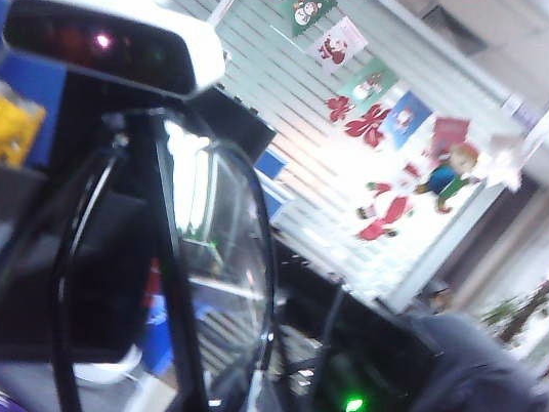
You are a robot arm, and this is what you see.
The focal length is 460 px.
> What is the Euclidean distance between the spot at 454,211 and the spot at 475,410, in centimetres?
That's roughly 81.2 centimetres.
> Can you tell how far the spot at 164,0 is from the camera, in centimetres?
The camera is 208.1 centimetres from the spot at 164,0.
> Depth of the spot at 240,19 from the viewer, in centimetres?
About 207.8 centimetres.
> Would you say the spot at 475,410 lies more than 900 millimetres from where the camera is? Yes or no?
yes
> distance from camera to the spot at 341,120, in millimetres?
Estimated at 2087 millimetres.
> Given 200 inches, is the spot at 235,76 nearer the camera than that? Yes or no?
yes
